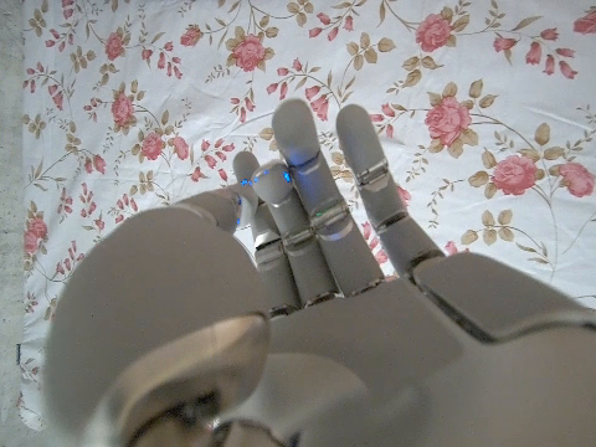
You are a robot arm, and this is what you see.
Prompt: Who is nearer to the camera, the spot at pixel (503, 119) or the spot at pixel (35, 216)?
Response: spot at pixel (503, 119)

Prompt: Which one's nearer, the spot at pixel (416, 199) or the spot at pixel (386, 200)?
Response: spot at pixel (386, 200)

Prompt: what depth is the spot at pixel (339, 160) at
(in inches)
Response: 17

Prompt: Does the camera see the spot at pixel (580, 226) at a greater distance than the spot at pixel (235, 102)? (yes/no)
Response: no

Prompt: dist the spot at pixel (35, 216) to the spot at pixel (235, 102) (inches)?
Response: 22

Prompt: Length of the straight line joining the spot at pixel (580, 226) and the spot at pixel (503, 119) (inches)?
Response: 6

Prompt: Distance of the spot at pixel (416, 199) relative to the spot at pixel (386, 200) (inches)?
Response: 12

